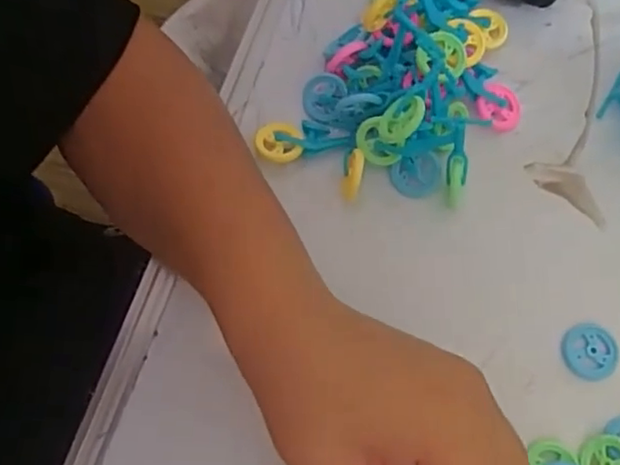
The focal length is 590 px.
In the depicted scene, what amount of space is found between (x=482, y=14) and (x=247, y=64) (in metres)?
0.158

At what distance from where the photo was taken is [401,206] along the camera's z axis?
1.230 ft

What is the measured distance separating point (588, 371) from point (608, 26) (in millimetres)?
232

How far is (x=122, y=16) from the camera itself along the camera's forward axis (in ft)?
1.167

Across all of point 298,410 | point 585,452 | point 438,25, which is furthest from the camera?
point 438,25

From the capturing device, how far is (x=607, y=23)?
386 millimetres

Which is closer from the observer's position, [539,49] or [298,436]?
[298,436]

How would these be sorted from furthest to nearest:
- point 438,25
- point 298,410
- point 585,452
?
point 438,25, point 585,452, point 298,410

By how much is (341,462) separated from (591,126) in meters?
0.270

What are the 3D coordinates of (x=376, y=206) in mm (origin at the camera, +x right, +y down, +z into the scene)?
(43, -16, 378)

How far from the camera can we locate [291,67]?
0.378 meters

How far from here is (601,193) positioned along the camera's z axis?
1.134 feet

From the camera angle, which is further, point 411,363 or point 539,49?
point 539,49

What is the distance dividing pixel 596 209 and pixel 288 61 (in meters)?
0.212

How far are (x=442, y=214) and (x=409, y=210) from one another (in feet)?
0.071

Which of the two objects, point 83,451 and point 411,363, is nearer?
point 411,363

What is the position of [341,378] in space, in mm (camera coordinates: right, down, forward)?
(12, 53, 215)

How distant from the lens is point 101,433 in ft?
1.056

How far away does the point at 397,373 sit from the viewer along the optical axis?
0.218 metres

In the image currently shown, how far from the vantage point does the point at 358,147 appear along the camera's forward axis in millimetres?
343

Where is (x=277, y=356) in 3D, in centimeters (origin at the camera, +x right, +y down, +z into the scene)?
(-1.2, 4.5, 21.6)

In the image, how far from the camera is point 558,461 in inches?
11.66
